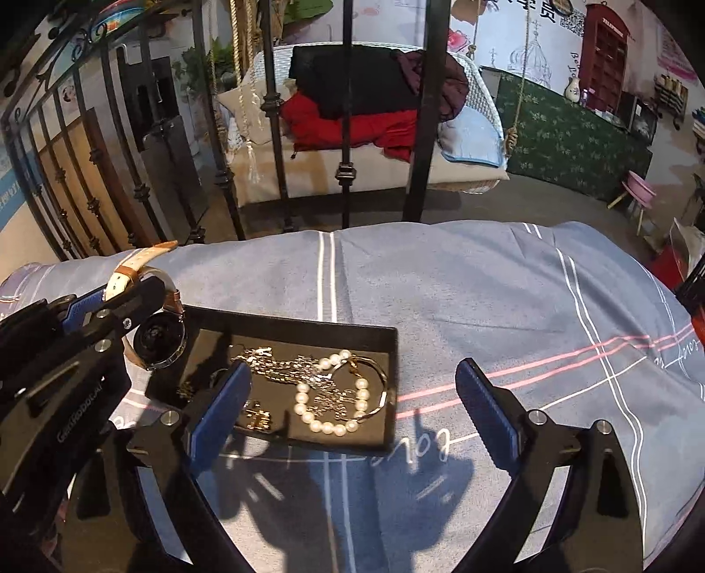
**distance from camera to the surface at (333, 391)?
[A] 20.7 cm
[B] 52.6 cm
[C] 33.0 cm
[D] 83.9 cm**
[A]

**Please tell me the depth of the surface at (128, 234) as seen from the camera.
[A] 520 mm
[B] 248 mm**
[A]

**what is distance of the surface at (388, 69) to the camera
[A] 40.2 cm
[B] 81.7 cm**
[B]

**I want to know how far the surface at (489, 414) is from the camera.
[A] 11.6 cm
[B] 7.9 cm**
[B]

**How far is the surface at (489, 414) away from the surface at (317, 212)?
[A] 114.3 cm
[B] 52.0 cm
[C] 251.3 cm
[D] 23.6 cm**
[A]

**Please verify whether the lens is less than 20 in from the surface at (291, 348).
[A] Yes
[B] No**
[A]

